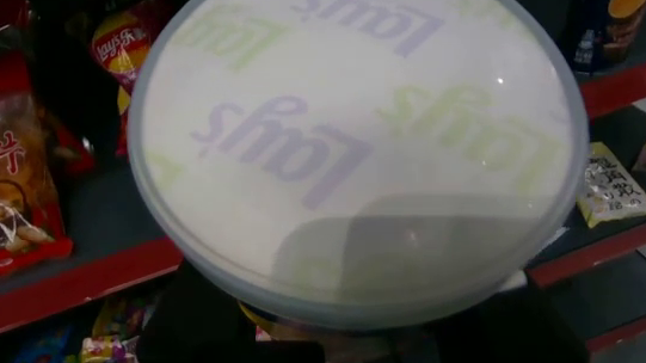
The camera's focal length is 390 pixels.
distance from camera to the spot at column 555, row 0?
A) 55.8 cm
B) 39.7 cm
A
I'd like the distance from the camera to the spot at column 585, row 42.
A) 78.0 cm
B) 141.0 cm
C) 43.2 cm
C
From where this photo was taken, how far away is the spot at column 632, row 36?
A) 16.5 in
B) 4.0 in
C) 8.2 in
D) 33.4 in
A
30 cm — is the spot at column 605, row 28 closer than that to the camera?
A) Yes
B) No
B
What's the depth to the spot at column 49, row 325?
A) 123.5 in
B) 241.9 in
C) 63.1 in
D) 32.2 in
D
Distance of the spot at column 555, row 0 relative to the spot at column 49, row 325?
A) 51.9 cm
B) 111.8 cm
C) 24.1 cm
B
